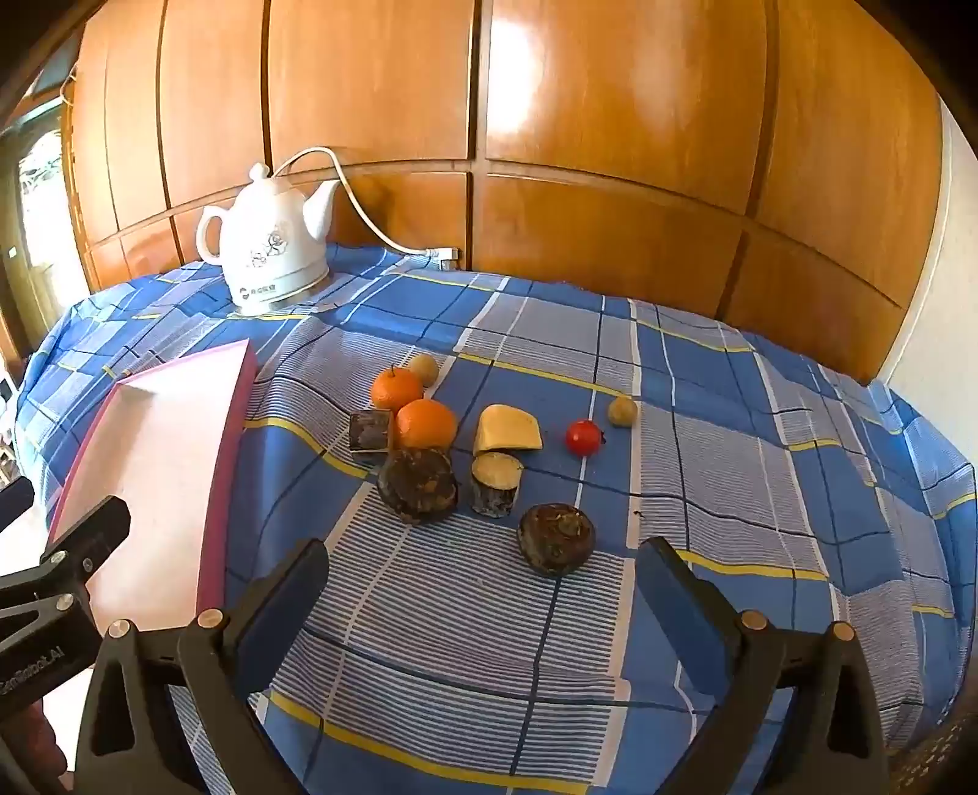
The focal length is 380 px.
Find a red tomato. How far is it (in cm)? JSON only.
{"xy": [585, 437], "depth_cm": 26.0}
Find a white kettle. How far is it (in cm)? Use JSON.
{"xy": [273, 230], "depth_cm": 36.0}
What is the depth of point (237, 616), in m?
0.061
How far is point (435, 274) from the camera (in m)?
0.494
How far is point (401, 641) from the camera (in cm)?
16.3
